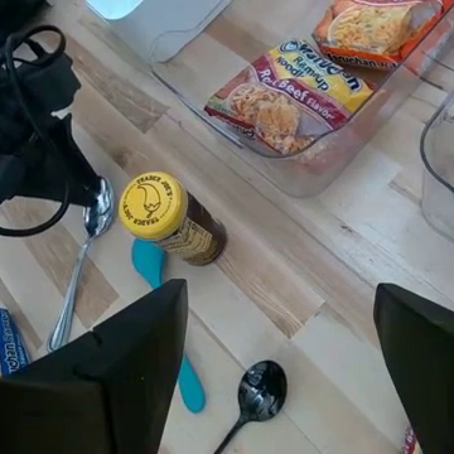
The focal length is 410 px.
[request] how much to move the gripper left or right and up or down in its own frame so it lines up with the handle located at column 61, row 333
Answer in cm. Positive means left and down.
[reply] [19.2, 18.1]
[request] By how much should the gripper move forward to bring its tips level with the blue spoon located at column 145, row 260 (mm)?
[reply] 255
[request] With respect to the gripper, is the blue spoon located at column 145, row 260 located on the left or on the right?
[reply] left
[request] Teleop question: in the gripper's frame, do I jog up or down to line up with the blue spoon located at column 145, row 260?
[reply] down
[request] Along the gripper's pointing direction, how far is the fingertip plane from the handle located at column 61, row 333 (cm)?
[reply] 24.4
